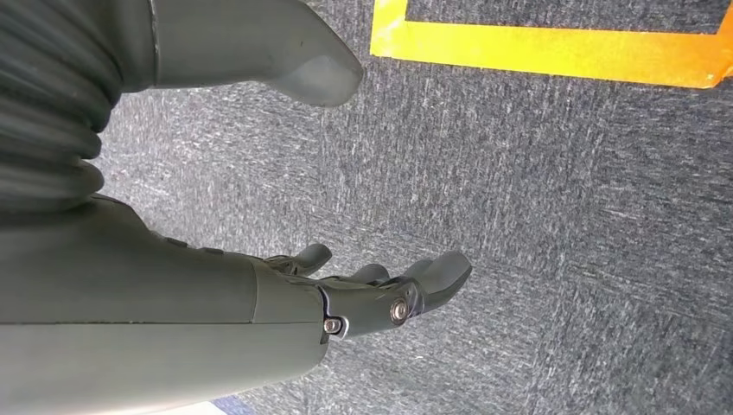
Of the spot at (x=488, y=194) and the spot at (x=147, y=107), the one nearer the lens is the spot at (x=488, y=194).
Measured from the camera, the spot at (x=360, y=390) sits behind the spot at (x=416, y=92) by 0.13 meters.
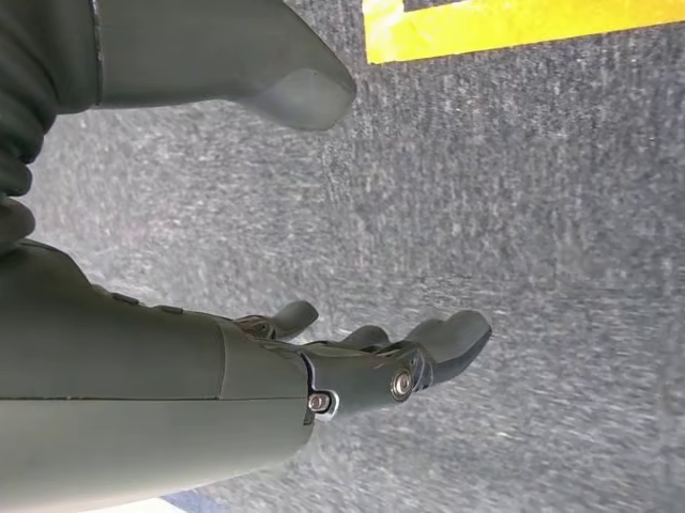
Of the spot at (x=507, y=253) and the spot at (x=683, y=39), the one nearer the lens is the spot at (x=683, y=39).
